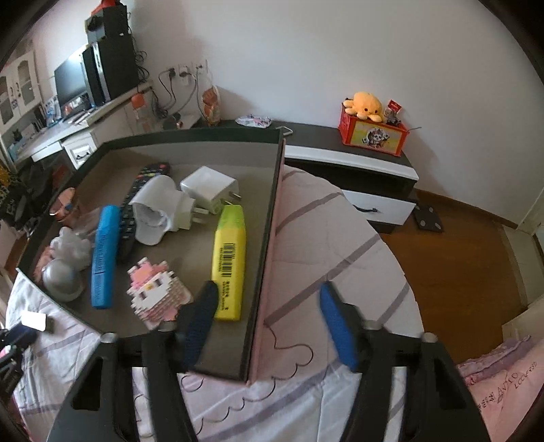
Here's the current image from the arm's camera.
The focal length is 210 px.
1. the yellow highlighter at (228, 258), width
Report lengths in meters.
0.027
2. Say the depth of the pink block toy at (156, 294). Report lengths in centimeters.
12.6
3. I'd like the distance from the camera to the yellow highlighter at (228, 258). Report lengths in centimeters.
15.9
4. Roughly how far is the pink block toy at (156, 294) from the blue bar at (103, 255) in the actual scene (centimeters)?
7.2
